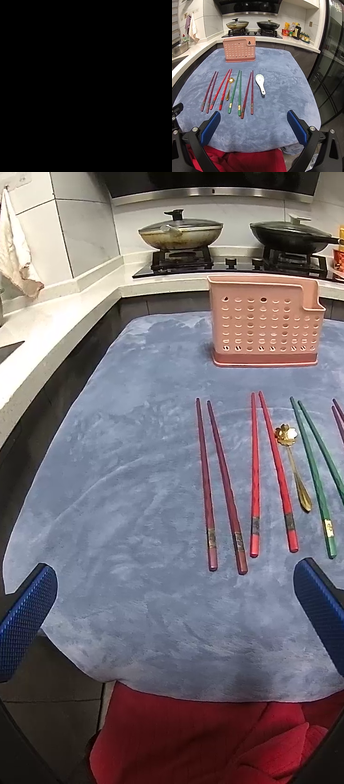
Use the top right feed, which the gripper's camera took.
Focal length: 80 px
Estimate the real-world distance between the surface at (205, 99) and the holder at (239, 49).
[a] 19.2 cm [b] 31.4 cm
[b]
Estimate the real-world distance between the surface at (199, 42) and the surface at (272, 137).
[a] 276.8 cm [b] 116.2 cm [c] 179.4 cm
[b]
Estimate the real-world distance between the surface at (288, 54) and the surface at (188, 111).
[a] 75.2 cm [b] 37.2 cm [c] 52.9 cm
[a]
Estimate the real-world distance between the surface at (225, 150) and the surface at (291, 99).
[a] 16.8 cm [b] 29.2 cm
[b]
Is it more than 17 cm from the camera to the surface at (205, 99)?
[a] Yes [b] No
[a]
